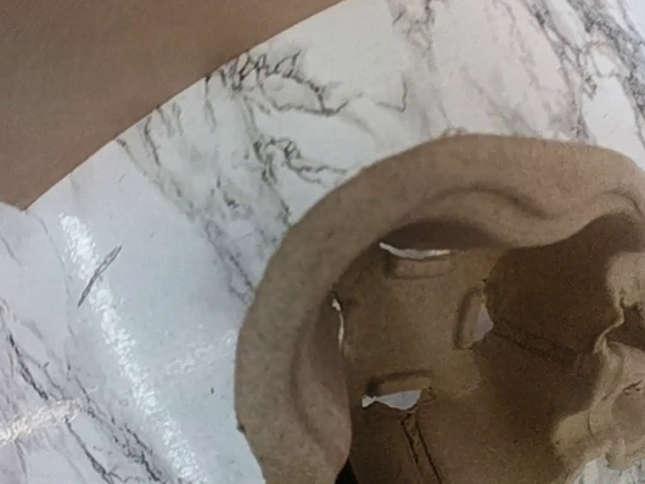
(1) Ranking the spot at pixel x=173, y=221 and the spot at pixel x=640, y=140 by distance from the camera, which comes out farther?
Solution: The spot at pixel x=640, y=140 is farther.
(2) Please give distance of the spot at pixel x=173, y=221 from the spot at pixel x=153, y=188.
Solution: It comes to 0.015 m.
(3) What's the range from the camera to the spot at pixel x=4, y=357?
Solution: It's roughly 0.134 m from the lens.
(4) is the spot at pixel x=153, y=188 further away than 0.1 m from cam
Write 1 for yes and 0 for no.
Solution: 1
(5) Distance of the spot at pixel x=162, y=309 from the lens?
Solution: 0.143 m from the camera.
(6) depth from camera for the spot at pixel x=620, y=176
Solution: 0.067 m, roughly.
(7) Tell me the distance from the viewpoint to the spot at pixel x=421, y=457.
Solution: 0.112 m.
